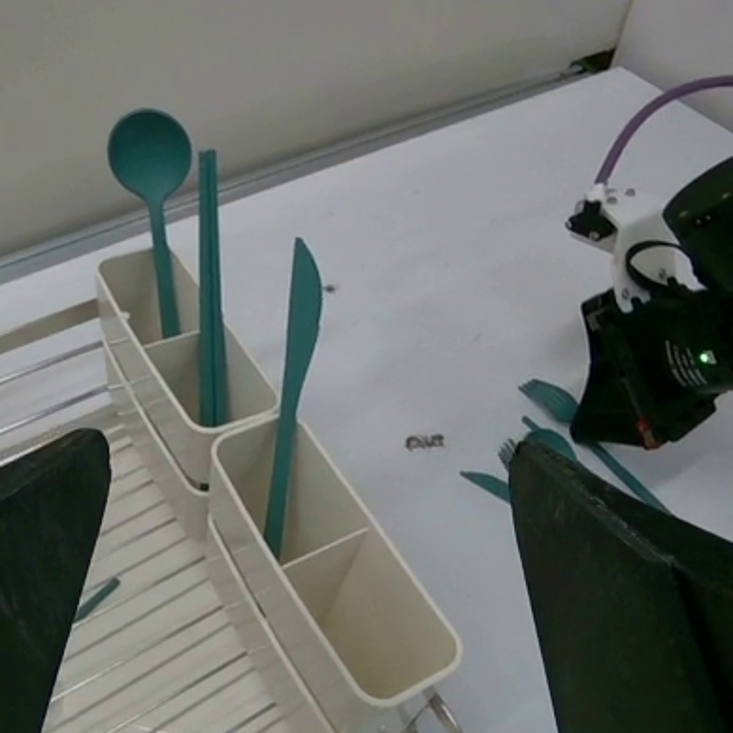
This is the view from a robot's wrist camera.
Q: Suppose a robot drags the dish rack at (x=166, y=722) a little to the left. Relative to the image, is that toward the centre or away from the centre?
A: away from the centre
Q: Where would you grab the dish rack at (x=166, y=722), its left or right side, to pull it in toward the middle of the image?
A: right
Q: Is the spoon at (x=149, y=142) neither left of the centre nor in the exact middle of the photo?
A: no
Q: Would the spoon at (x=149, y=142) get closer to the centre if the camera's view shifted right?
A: no
